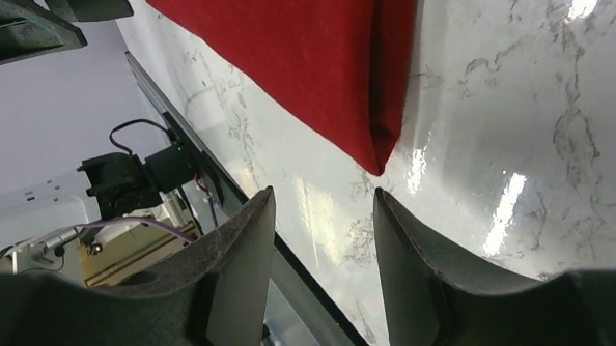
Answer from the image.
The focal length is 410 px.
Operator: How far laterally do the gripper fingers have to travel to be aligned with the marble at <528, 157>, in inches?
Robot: right 2.3 inches
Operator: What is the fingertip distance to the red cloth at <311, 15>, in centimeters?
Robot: about 6.6 centimeters
